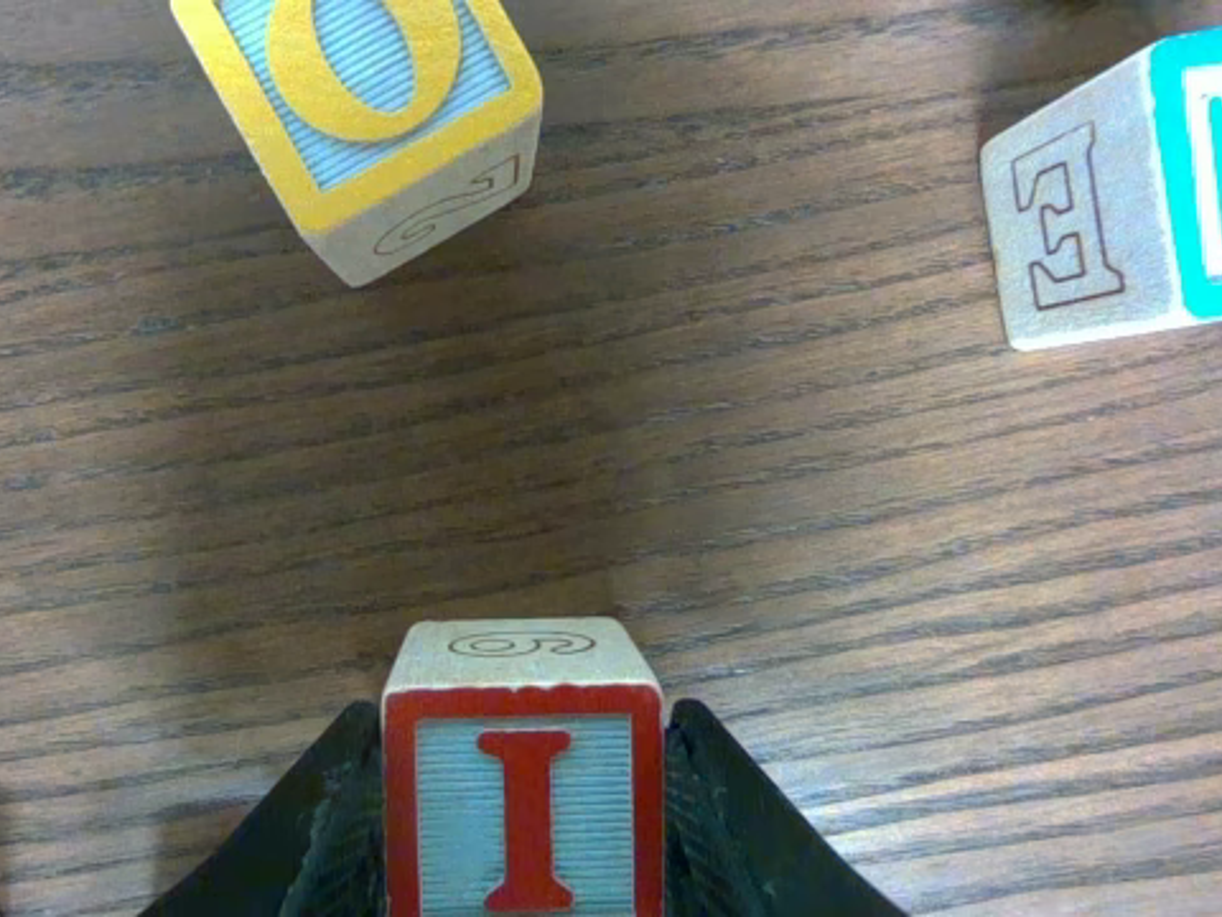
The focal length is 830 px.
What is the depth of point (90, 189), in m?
0.112
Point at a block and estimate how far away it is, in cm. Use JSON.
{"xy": [1151, 179], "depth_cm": 8.7}
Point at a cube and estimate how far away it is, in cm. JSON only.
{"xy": [523, 699], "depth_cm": 8.2}
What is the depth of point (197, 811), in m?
0.115
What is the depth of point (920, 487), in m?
0.116
